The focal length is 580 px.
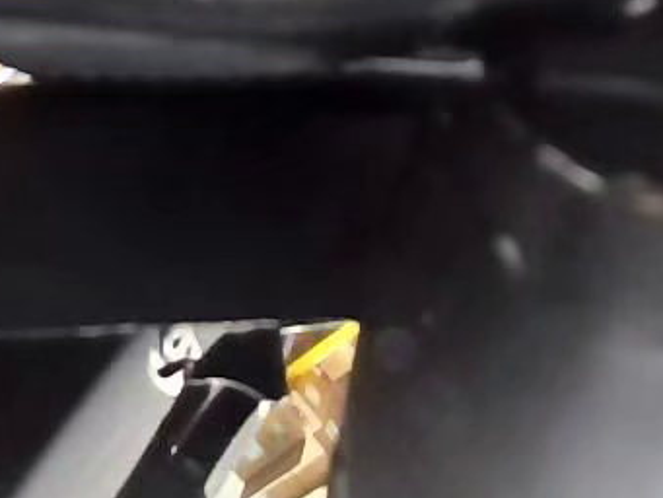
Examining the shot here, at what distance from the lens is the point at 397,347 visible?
0.255 ft

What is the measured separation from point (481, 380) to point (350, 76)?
0.130 ft

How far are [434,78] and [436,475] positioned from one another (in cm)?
4.9

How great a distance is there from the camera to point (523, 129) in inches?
2.50

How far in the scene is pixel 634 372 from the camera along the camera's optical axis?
2.67 inches

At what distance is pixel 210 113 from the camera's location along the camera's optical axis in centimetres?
7.6

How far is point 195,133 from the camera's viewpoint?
76mm

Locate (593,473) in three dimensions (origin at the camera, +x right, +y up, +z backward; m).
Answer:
(0.029, -0.025, -0.071)

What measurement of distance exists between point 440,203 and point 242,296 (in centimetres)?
2.9

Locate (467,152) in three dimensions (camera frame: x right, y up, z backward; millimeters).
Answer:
(16, 11, -68)

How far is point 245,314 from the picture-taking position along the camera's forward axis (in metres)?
0.079

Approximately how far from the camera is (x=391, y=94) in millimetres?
78

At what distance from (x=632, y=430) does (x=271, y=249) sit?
0.046 m

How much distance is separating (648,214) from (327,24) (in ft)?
0.122

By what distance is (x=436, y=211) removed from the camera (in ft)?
0.239

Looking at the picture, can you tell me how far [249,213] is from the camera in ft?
0.256

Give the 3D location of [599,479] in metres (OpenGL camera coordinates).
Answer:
(0.030, -0.026, -0.072)
